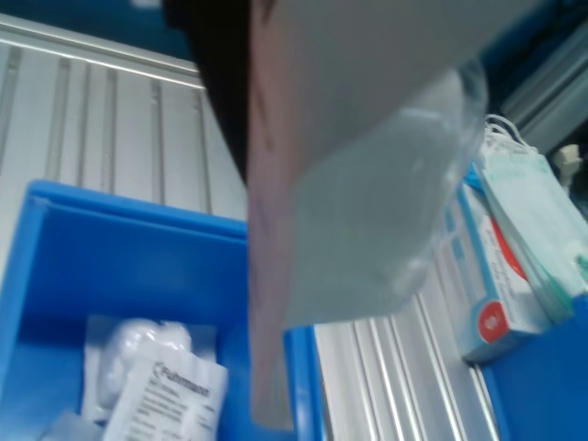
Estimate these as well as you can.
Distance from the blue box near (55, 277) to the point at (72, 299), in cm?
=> 3 centimeters
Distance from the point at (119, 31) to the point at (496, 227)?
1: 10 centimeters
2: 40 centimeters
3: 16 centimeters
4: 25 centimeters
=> 2
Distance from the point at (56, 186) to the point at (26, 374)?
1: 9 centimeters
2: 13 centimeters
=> 2
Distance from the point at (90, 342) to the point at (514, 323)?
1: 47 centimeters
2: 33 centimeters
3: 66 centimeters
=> 2
